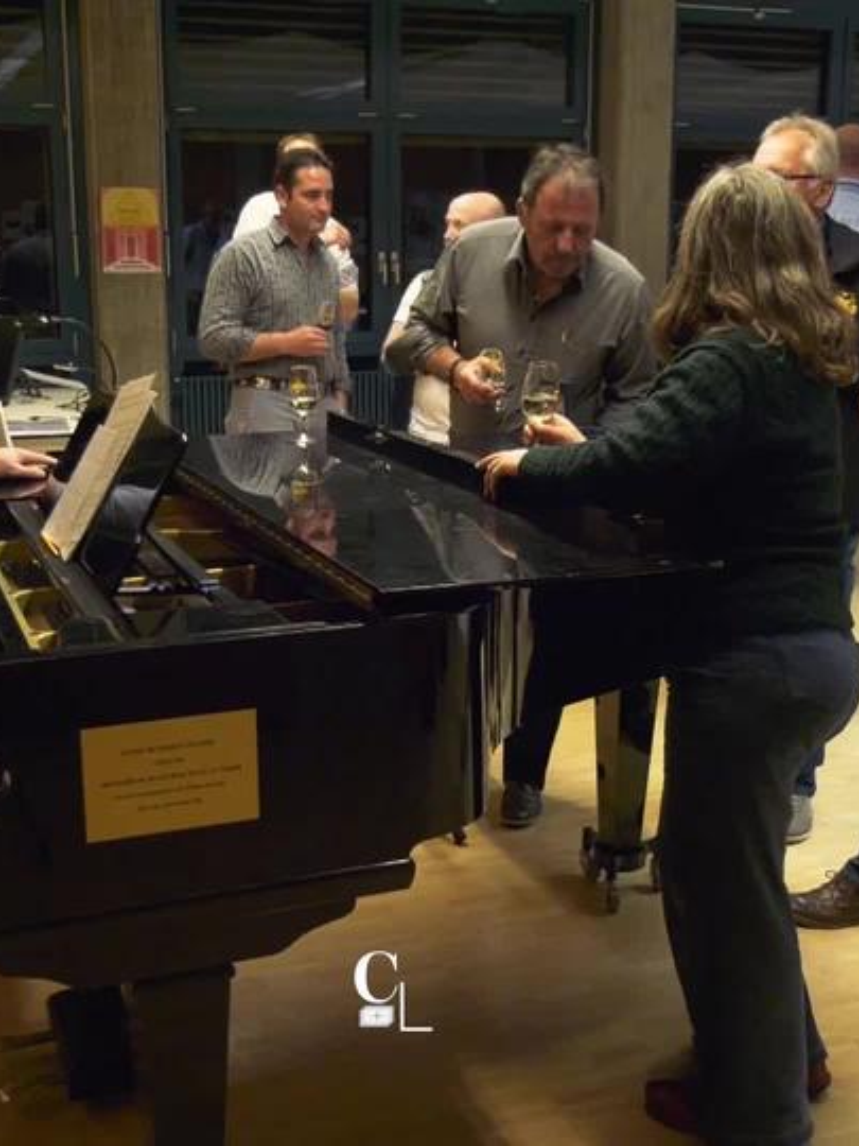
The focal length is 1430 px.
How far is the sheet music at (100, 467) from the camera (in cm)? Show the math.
Endpoints: (151, 374), (50, 553)
True span ~ 30.0 cm
Span in the image = sqrt((151 - 50)**2 + (553 - 374)**2) = 206 px
Distance from the camera = focal length * true span / span in the image = 1430 * 30.0 / 206 = 208.3 cm
